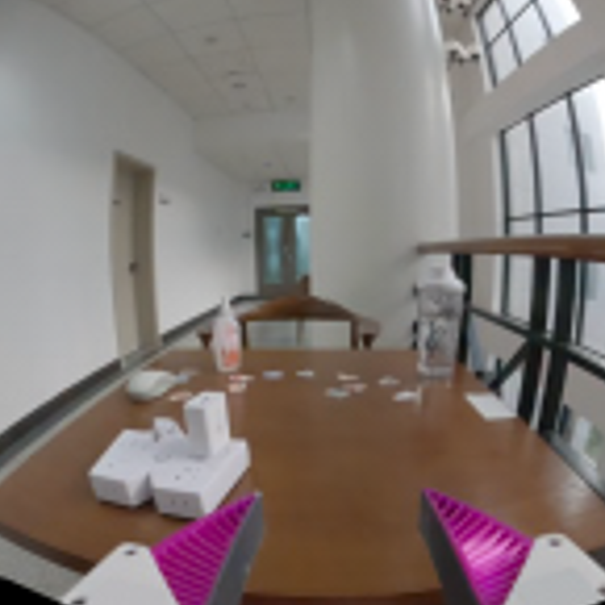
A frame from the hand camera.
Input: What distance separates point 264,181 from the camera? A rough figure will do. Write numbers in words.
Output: Seven hundred sixty-four centimetres
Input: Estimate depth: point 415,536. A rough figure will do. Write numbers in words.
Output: Twenty-six centimetres
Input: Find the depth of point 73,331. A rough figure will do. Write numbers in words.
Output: Two hundred fifty centimetres
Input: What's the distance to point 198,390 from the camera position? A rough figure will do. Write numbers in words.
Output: Sixty-four centimetres
